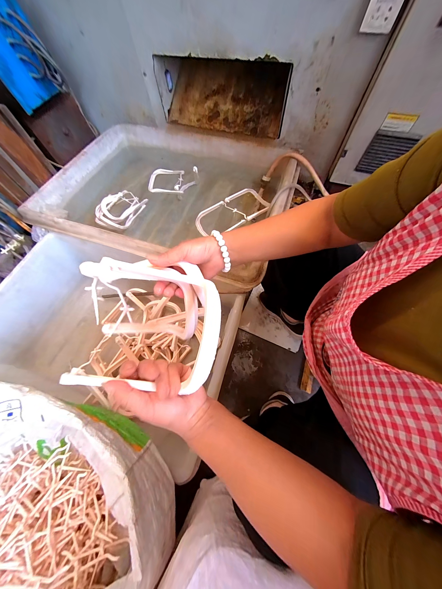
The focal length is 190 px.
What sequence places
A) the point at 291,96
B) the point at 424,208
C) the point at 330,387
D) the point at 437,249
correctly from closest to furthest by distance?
the point at 437,249, the point at 424,208, the point at 330,387, the point at 291,96

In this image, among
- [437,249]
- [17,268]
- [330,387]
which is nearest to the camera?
[437,249]

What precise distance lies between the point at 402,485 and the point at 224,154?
131.0 centimetres

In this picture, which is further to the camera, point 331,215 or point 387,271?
point 331,215

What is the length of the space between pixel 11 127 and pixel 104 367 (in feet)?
3.721

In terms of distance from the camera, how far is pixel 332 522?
0.602ft

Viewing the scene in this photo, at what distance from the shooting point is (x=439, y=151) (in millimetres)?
186

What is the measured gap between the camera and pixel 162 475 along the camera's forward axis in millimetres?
377

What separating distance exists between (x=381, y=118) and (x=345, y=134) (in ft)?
0.518

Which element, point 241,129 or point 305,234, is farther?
point 241,129

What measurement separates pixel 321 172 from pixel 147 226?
1.014 meters

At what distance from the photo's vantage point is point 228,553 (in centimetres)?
24.1

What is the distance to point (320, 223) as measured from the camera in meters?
0.327

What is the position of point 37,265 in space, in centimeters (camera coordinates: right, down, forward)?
(-74.6, -11.6, 76.3)

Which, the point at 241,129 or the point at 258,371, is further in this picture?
the point at 241,129

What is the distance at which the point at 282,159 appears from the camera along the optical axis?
0.965 metres

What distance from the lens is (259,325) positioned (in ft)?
2.646

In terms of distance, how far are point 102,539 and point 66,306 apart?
0.772 metres

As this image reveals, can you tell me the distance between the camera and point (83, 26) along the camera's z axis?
0.845 metres

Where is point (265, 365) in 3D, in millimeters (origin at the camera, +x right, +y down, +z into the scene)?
(179, 288, 759)

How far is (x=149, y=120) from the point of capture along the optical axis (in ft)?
3.627

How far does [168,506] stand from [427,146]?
0.668m

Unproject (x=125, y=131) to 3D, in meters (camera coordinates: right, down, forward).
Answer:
(-0.557, -0.953, 1.101)
